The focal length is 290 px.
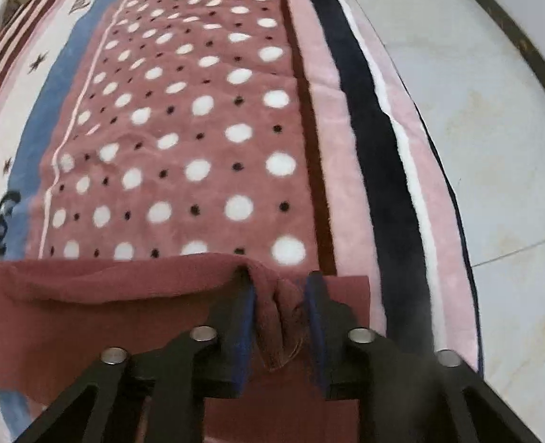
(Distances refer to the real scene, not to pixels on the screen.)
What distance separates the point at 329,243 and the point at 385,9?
1317 mm

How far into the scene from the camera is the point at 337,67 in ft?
0.737

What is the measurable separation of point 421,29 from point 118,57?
3.925ft

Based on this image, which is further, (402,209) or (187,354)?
(402,209)

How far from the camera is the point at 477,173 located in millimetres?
711

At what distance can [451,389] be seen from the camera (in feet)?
0.175

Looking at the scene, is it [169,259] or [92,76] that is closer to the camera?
[169,259]

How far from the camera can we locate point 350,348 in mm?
76

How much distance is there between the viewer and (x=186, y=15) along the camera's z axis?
0.916 feet

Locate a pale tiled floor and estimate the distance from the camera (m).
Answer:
[498,119], 0.752 m

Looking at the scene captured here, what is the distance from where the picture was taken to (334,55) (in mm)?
230

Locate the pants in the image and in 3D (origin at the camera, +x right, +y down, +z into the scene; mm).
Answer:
(61, 309), at (-159, 69, 170)

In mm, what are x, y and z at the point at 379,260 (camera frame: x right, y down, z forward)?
(67, 25, 173)

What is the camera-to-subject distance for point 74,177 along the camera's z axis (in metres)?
0.227

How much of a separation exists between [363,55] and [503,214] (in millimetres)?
748

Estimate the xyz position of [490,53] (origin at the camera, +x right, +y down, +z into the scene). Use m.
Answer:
(0.952, -0.718, 0.849)

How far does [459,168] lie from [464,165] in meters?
0.024

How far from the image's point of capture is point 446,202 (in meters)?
0.190

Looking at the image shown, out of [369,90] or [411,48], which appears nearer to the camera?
[369,90]
